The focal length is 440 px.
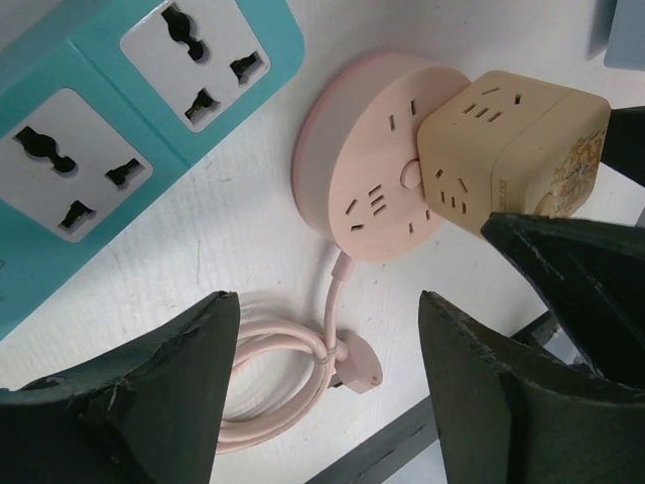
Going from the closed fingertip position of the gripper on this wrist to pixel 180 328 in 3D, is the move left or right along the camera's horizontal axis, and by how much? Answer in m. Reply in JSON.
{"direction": "left", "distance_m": 0.034}

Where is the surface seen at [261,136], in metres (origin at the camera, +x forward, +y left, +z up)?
(0.182, 0.026, 0.043)

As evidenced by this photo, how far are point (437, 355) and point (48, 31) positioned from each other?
13.2cm

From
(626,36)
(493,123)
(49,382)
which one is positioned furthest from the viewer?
(626,36)

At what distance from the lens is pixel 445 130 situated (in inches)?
7.20

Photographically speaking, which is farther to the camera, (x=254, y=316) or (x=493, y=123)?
(x=254, y=316)

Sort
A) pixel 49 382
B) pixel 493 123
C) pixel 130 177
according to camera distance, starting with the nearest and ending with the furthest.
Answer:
pixel 49 382 → pixel 130 177 → pixel 493 123

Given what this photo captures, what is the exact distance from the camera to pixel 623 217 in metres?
0.540

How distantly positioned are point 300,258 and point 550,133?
12.9 centimetres

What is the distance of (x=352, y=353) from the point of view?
0.923 ft

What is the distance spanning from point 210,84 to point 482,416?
11.3 cm

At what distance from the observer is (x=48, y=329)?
0.169 m

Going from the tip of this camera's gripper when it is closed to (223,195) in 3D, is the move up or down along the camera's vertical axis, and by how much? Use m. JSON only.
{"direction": "up", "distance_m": 0.040}

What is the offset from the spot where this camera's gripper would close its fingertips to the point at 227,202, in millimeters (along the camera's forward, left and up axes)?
(40, 41, 37)

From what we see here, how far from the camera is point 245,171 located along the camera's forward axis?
0.186 meters

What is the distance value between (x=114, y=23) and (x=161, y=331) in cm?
7.6

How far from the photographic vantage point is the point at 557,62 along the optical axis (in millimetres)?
278

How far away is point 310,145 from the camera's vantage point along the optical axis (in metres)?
0.187

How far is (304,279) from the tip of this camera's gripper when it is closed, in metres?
0.094

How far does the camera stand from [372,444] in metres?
0.427

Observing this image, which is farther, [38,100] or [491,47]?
[491,47]

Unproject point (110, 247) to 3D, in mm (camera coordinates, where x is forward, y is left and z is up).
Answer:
(168, 81, -2)

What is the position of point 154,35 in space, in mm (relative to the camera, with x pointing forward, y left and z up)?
(115, 44, 54)

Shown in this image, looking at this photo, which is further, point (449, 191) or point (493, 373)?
point (449, 191)

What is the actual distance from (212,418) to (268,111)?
118 millimetres

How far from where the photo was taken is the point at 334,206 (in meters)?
0.187

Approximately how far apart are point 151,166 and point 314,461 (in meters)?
0.318
